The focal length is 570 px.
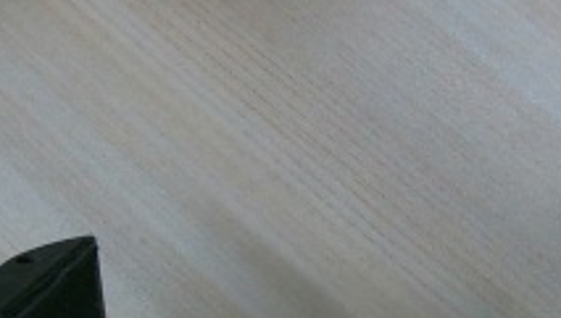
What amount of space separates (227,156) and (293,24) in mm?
36

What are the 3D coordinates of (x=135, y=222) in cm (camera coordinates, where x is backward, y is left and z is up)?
(-13.6, 3.3, -1.5)

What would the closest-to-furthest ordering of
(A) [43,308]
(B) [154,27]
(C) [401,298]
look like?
(A) [43,308] < (C) [401,298] < (B) [154,27]

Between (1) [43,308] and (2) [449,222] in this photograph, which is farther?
(2) [449,222]

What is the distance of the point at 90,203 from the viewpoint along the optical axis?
13.8cm

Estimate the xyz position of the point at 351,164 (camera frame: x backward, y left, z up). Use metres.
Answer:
(-0.132, -0.017, -0.001)

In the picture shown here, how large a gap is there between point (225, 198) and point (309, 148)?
2.3cm

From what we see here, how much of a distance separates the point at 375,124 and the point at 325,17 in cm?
3.0

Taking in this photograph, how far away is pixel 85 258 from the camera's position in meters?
0.084

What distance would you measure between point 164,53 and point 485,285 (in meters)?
0.093

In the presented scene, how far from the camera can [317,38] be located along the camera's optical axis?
0.141 m

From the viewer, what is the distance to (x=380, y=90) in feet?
0.445

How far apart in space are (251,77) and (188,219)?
3.7cm

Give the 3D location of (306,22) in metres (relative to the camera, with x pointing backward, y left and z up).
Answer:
(-0.142, -0.007, 0.033)

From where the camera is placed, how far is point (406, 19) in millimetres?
139

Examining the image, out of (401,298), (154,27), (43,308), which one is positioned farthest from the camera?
(154,27)

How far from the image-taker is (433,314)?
4.80 inches

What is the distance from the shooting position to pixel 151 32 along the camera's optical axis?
14.7 centimetres

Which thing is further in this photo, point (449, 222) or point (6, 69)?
point (6, 69)

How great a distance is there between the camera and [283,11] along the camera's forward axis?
0.144 meters

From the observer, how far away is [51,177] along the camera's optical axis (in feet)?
0.464

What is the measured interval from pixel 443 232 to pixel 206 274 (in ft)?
0.179

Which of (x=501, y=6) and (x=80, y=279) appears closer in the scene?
(x=80, y=279)
